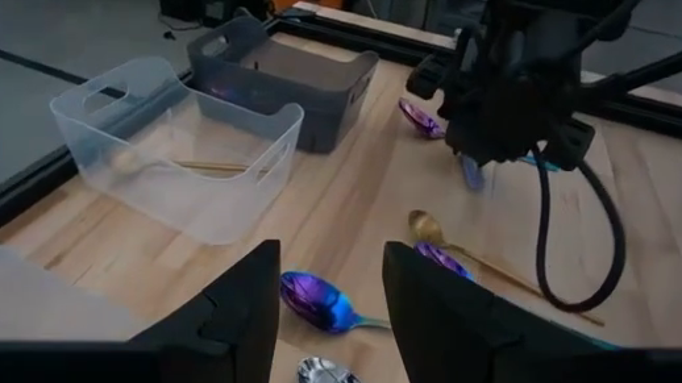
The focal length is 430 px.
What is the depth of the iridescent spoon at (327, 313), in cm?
32.2
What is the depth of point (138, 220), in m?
0.378
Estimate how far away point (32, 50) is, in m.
2.421
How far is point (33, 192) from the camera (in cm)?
37.7
